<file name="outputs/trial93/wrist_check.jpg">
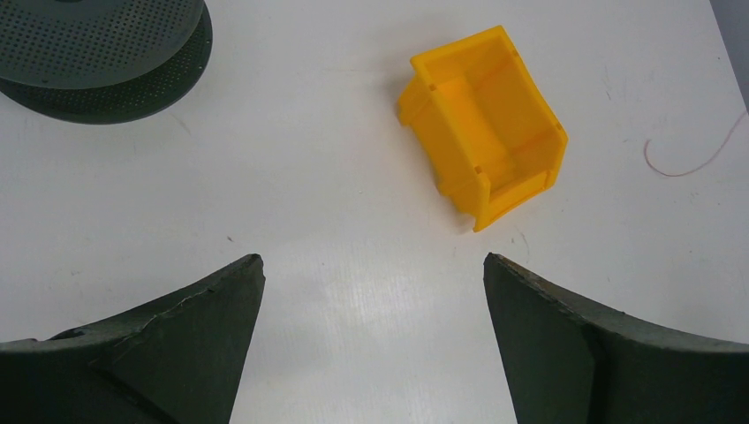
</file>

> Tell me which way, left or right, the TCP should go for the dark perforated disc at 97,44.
Left, I think.
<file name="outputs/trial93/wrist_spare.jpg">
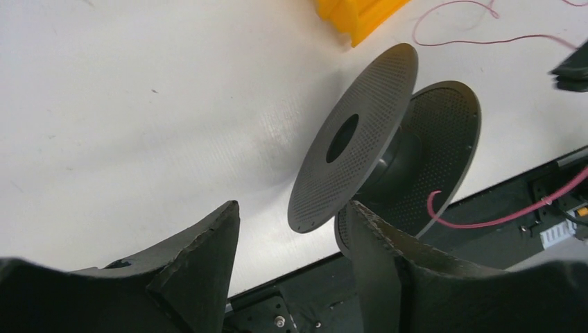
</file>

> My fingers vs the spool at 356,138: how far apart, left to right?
49 millimeters right.
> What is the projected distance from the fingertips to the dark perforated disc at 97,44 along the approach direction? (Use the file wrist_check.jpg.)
That'd be 206 millimeters.
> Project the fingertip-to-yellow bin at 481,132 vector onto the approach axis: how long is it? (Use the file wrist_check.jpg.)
287 millimeters in the pointing direction.
